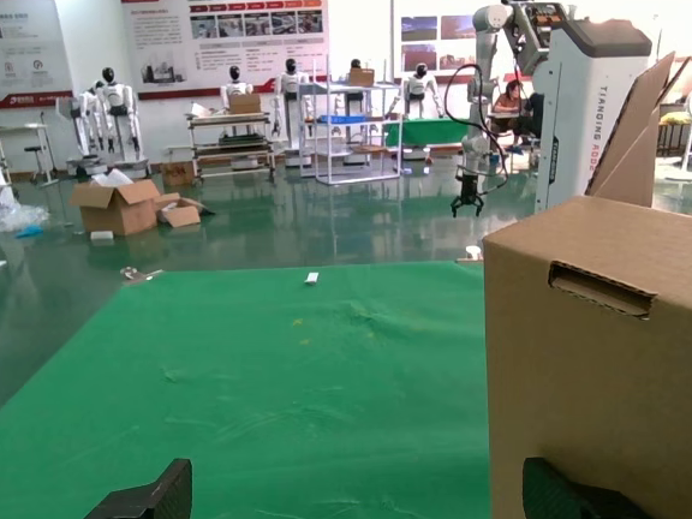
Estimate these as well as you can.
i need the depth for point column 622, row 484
It's 15.1 cm away.

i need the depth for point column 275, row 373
It's 63.6 cm away.

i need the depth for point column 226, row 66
It's 577.4 cm away.

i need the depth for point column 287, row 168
It's 577.4 cm away.

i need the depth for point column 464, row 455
It's 47.4 cm away.

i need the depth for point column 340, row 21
It's 568.9 cm away.

